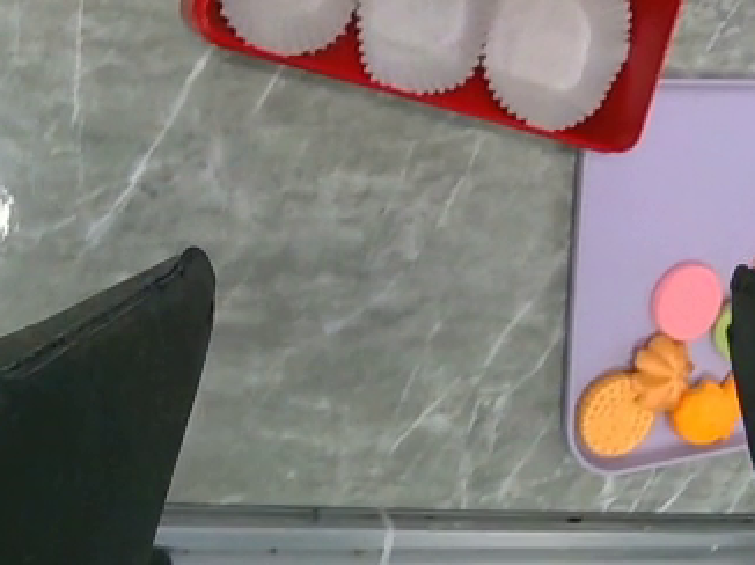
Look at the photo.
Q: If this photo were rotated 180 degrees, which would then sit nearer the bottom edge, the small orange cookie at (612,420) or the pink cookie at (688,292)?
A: The pink cookie
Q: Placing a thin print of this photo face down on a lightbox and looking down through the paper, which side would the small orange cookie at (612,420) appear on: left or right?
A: Left
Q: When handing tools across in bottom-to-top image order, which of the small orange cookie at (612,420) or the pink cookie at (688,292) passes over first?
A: The small orange cookie
